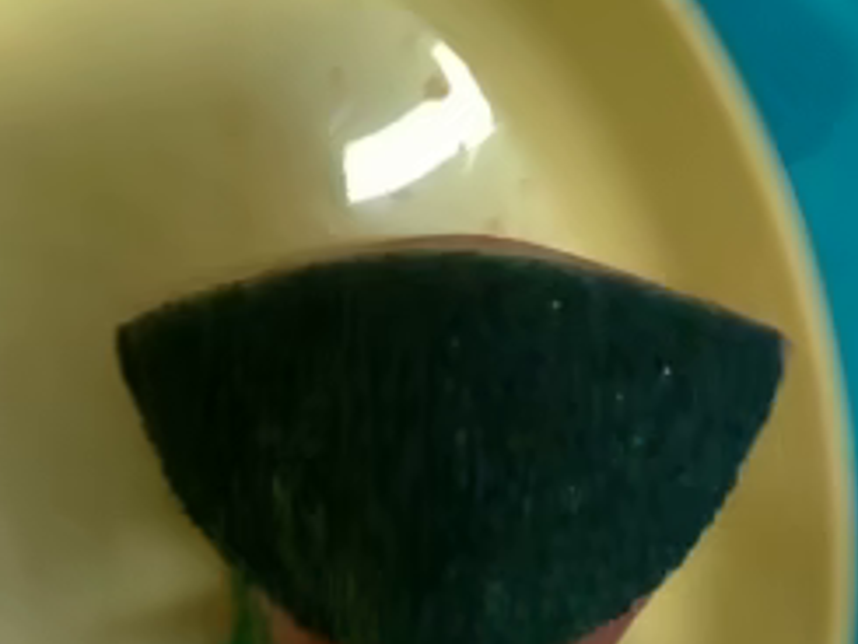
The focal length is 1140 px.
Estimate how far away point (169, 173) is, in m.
0.114
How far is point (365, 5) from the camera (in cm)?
11.6
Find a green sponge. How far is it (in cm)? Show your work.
Position in the image: (453, 421)
Edges: (254, 583), (624, 278)
Size in pixels = sqrt((624 - 254)^2 + (583 - 278)^2) = 480 px
Physical size ≈ 3.7 cm
Depth = focal length * physical size / size in pixels = 1140 * 3.7 / 480 = 8.8 cm
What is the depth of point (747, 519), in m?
0.125
